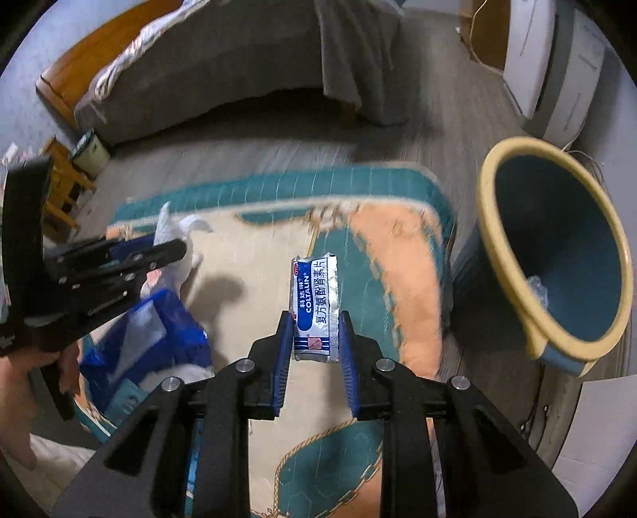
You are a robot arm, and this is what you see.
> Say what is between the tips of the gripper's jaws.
A small white and blue printed packet is between the jaw tips.
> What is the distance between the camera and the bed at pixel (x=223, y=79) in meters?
0.550 m
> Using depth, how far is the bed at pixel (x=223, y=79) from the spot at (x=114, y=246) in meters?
0.670 m
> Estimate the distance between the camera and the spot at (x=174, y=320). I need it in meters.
0.173 m
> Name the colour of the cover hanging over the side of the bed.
The cover on the bed is grey.
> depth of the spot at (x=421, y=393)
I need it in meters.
0.062 m
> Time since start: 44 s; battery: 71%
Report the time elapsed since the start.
44 s
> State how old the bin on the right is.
Can't tell from the photo.
